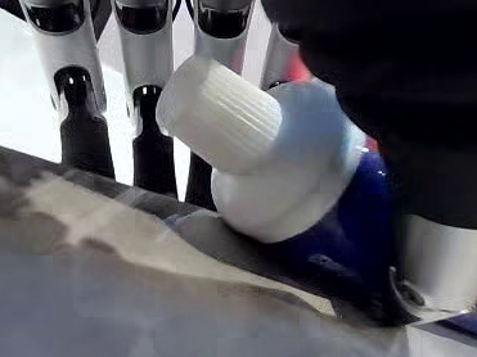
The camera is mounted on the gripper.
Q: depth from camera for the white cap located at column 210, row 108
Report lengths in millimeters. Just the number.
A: 75
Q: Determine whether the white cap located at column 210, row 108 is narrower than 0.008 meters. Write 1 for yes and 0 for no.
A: 0
